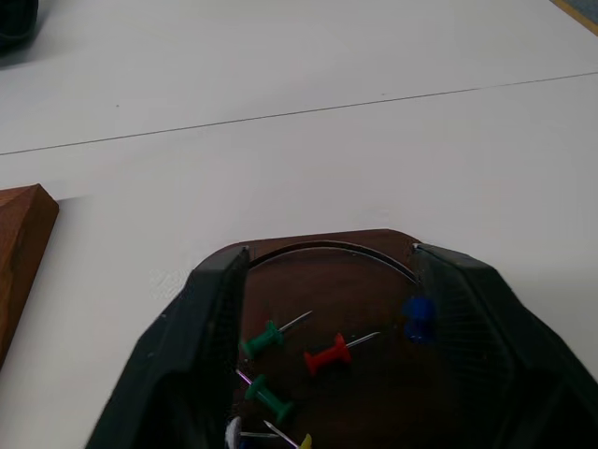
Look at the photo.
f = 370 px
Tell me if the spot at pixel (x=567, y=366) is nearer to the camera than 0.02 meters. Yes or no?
no
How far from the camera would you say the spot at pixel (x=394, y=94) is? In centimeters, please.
23.7 centimeters
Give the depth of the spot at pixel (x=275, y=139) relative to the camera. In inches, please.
8.4 inches
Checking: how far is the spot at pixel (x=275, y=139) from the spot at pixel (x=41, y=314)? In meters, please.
0.143 meters
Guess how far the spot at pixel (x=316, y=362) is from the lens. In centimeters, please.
13.3 centimeters
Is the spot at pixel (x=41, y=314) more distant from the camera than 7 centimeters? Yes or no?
yes
